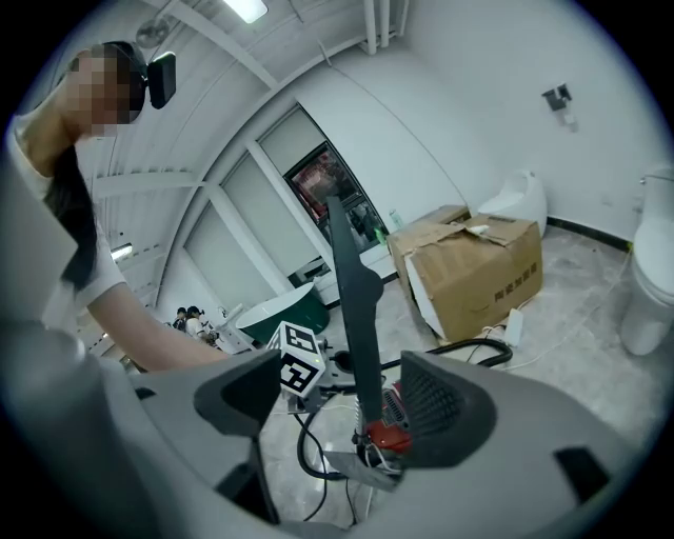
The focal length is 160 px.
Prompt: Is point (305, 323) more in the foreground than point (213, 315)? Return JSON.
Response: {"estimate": true}

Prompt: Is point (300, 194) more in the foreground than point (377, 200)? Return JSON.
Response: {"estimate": false}

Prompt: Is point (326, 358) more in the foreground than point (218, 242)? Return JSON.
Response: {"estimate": true}

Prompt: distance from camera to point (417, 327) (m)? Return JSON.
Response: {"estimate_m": 1.08}

